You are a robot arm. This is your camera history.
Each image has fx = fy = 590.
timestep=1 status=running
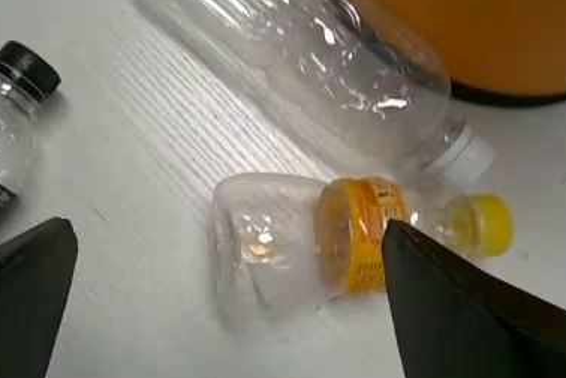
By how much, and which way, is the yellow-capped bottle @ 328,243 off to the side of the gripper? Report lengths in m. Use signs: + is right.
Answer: 0.042
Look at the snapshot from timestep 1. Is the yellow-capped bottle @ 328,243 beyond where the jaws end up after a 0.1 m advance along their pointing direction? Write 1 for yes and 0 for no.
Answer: 0
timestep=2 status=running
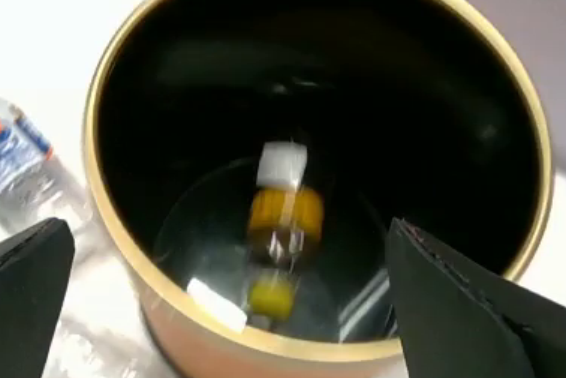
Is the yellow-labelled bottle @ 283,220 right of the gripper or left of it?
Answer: right
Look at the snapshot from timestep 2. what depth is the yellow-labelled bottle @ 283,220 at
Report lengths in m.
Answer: 0.422
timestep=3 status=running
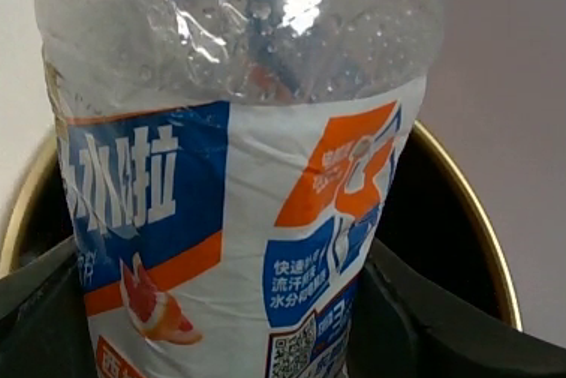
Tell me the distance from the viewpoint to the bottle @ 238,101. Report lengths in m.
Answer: 0.087
